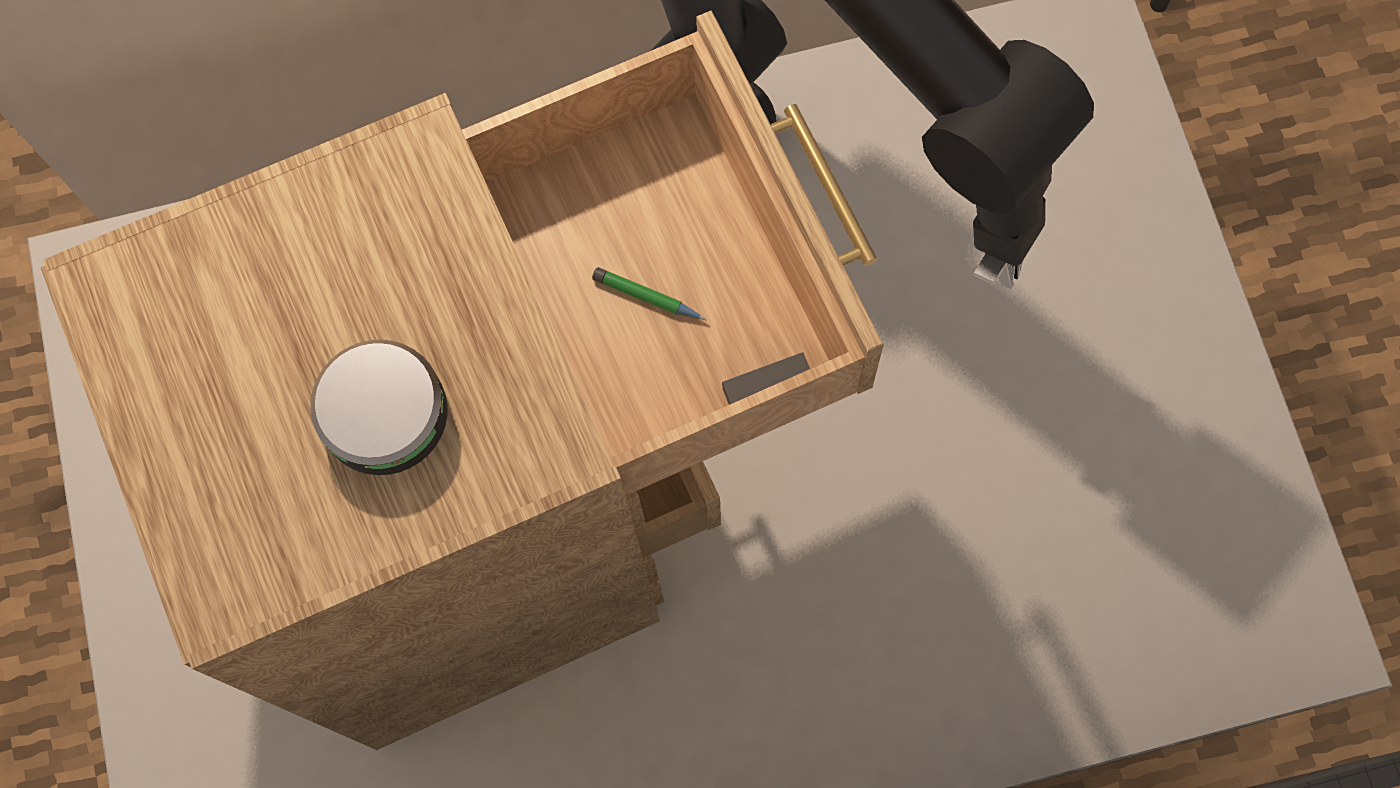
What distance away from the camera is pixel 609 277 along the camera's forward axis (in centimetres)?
126.0

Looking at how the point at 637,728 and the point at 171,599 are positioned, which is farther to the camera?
the point at 637,728

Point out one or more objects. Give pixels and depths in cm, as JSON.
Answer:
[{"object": "can", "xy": [379, 407], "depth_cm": 109.3}]

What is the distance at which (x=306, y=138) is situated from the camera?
6.796 ft

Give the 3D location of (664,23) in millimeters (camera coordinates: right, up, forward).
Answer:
(-42, 443, 2028)

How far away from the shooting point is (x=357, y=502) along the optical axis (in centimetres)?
111.1

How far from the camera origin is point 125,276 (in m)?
1.161

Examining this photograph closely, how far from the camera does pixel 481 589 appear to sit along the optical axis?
48.23 inches

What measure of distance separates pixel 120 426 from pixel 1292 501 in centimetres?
112.6

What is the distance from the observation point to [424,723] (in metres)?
1.614

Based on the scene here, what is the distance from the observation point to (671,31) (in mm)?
1613

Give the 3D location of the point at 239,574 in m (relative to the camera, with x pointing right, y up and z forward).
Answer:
(-0.299, -0.117, 1.099)

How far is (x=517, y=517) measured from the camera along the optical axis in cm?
110.5

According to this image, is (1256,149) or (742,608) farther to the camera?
(1256,149)

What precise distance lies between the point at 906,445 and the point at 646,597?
344 millimetres

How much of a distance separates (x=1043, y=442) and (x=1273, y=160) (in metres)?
1.197

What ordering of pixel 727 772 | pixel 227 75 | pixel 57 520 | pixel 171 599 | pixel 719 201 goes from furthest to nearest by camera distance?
pixel 57 520 → pixel 227 75 → pixel 727 772 → pixel 719 201 → pixel 171 599

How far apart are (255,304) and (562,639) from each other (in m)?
0.505
